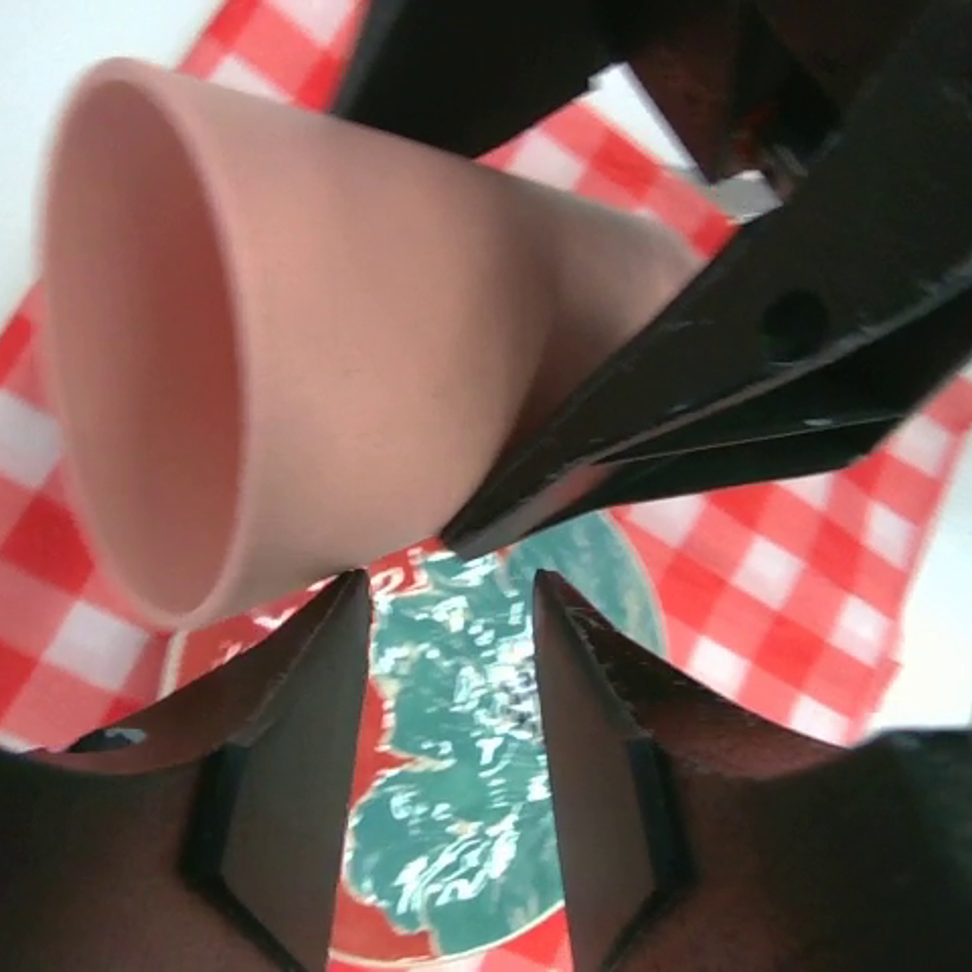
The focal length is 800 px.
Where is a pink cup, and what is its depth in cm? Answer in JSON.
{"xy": [290, 345], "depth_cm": 9.6}
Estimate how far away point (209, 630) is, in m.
0.31
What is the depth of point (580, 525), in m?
0.36
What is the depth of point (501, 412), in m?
0.13
